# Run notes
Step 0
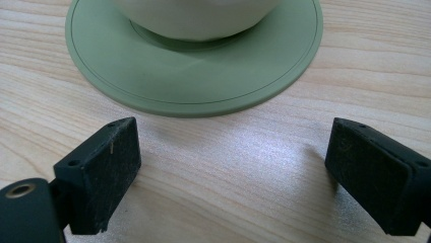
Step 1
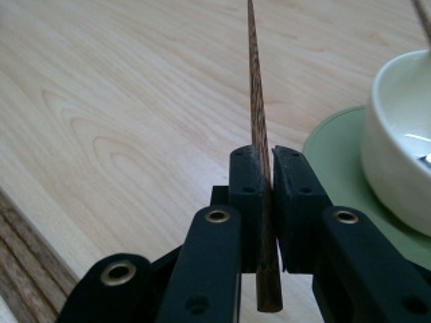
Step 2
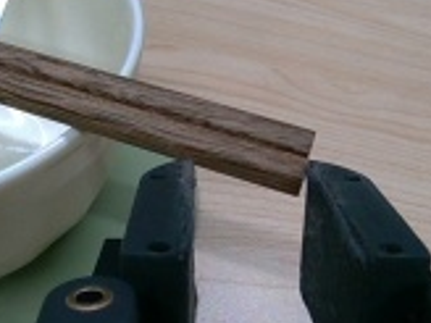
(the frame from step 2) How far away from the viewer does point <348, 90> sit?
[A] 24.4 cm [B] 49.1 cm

[A] 24.4 cm

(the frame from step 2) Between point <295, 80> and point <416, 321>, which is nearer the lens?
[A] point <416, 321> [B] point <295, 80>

[A] point <416, 321>

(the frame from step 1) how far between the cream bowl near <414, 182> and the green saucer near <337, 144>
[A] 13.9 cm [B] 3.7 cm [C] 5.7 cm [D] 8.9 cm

[D] 8.9 cm

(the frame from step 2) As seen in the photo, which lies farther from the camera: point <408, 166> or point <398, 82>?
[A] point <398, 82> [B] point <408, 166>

[A] point <398, 82>

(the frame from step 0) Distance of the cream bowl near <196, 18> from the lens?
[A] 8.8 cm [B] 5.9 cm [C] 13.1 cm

[A] 8.8 cm

